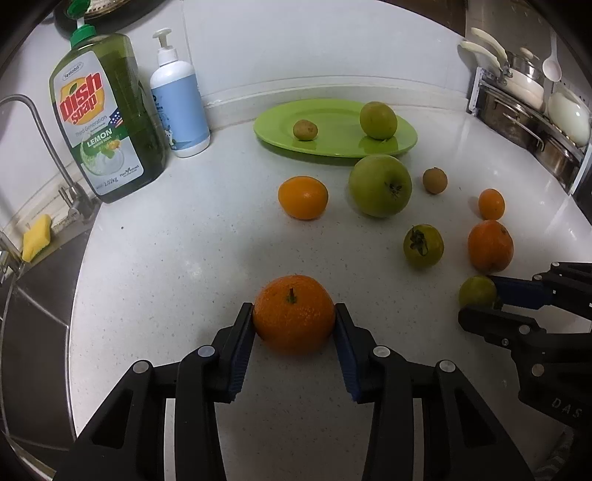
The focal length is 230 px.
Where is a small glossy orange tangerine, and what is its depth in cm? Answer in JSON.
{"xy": [303, 197], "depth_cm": 15.9}
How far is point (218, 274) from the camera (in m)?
0.151
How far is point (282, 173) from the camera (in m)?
0.221
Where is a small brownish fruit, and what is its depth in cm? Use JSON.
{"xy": [305, 130], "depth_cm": 23.7}
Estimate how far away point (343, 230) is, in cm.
16.9
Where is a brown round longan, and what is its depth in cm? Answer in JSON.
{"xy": [435, 180], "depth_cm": 17.9}
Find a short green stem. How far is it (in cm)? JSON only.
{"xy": [292, 298], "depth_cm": 9.7}
